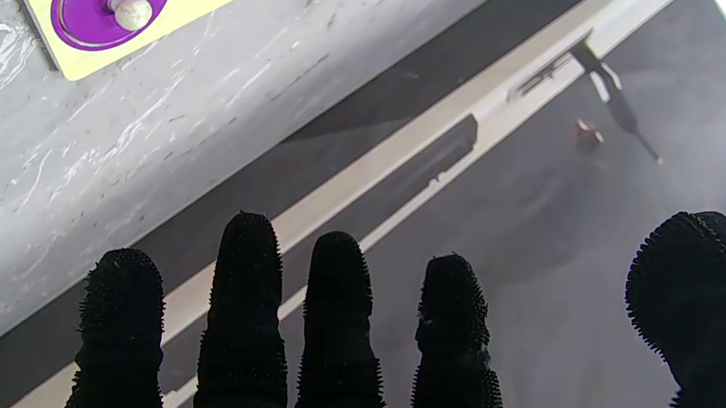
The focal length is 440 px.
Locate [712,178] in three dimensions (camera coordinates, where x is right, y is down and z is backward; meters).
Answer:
(0.649, -0.045, -0.867)

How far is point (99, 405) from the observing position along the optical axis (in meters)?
0.08

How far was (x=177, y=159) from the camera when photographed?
35.5cm

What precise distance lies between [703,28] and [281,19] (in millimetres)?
1003

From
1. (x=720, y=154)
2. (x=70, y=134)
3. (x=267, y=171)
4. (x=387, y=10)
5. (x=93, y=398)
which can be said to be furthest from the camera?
(x=720, y=154)

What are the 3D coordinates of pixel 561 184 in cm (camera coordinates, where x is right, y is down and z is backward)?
(31.3, -2.9, -72.3)

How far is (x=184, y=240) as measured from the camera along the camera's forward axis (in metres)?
0.48

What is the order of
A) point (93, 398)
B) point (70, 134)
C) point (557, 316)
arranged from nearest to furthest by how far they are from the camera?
point (93, 398) < point (70, 134) < point (557, 316)

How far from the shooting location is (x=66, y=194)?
263mm

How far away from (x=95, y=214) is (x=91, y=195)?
3.8cm

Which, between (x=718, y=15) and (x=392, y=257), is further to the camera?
(x=718, y=15)

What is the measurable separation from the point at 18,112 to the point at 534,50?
0.73 metres

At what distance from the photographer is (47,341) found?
396 millimetres

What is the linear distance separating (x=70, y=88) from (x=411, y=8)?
14.49 inches

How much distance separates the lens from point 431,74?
2.154ft

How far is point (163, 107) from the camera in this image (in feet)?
0.87

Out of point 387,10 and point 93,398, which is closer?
point 93,398

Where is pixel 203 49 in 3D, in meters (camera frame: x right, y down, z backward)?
(-0.089, -0.085, -0.243)

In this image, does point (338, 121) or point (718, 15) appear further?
point (718, 15)

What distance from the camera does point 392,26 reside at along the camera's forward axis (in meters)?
0.48

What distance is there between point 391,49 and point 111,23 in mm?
429

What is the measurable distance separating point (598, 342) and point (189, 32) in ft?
2.35

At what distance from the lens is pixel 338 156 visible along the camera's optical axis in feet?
1.90
